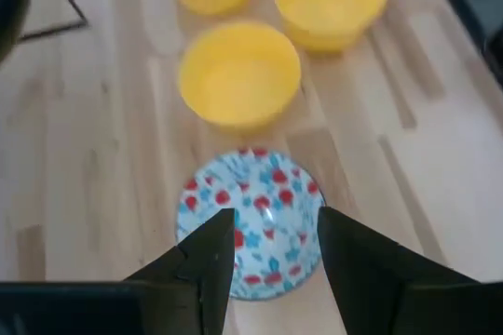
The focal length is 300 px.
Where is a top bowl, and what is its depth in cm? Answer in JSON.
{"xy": [240, 70], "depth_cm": 34.3}
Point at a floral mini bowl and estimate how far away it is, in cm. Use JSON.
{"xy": [252, 181], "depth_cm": 25.3}
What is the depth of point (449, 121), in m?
0.306
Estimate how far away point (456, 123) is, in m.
0.304
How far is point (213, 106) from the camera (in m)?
0.328
